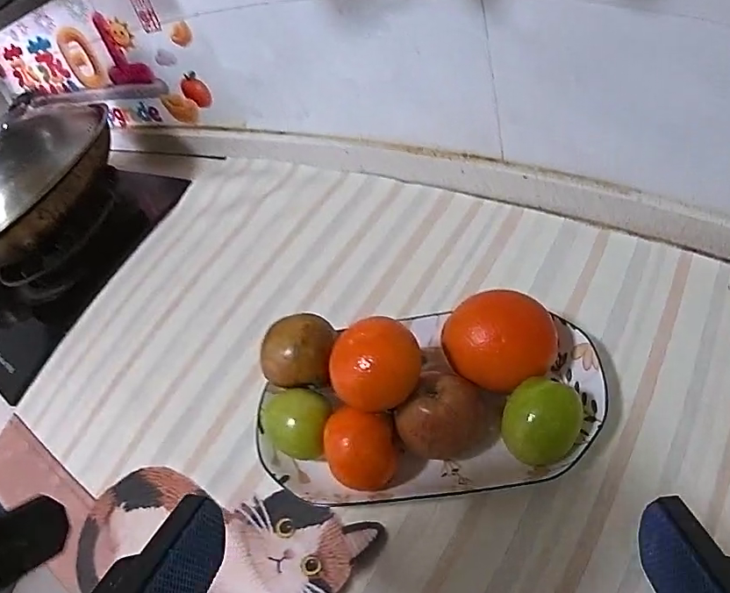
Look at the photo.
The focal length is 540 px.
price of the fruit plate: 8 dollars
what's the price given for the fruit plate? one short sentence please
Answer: the fruit plate's price is 8 dollars.
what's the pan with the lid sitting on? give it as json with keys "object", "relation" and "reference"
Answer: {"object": "pan with lid", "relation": "on", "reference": "black cooktop"}
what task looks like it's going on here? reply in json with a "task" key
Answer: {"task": "picking up or arranging fruit on a plate"}
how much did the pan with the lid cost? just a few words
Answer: can't tell from the photo
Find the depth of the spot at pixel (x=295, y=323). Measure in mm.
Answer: 416mm.
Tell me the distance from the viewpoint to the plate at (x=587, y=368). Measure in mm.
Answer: 387mm.
